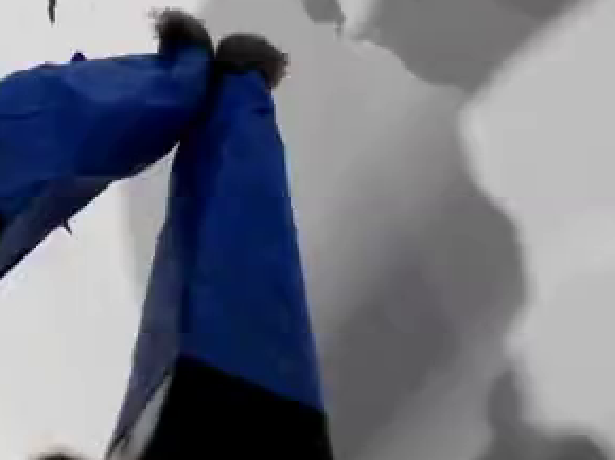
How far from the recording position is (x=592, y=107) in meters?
0.163

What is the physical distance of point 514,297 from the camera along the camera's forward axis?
175mm

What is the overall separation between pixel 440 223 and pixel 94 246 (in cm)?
7.2

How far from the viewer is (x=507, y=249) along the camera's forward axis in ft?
0.570

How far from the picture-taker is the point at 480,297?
17.8 cm

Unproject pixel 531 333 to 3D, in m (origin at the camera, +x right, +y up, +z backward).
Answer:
(0.036, -0.016, -0.176)

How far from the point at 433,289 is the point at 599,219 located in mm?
30

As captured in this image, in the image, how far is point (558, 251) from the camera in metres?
0.171

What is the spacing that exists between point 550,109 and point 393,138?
0.085 feet

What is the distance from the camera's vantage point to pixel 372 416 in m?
0.191

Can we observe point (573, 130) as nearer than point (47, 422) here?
Yes

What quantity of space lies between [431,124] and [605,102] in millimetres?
27

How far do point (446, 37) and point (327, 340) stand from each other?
5.8cm

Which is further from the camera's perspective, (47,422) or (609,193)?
(47,422)

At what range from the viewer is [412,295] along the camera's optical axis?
0.182m

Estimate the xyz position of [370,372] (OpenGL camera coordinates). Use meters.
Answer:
(0.011, -0.025, -0.189)

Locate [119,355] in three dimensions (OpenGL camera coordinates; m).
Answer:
(-0.038, -0.025, -0.211)

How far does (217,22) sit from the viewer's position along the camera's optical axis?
186 millimetres

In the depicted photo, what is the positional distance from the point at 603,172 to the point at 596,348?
2.8cm

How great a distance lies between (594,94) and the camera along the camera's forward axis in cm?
16.3
